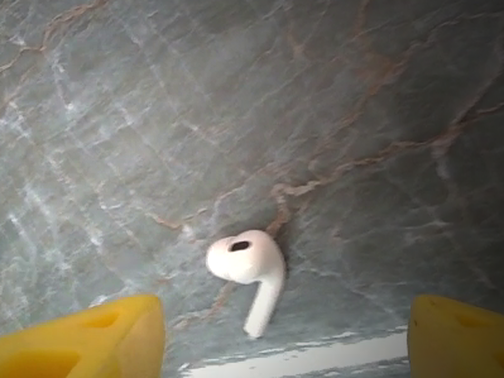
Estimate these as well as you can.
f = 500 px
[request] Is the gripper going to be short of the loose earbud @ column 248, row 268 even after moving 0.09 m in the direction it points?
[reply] no
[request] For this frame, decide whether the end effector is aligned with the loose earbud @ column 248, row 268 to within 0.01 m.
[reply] no
